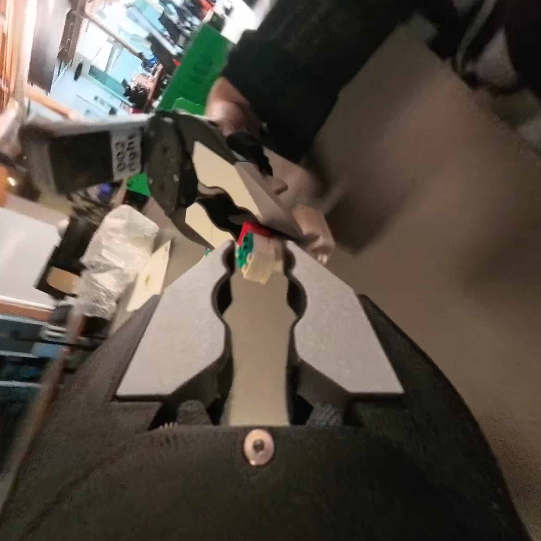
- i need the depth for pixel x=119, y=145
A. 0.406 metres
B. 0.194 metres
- B
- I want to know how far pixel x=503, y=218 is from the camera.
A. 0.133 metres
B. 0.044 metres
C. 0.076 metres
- A
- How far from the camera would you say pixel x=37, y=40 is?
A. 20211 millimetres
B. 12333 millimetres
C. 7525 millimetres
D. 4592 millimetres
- D
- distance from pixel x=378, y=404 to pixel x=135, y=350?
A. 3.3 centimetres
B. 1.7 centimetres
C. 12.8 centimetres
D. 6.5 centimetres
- D
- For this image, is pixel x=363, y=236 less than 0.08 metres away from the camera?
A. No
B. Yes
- A
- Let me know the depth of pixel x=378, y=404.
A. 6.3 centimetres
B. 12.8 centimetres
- A
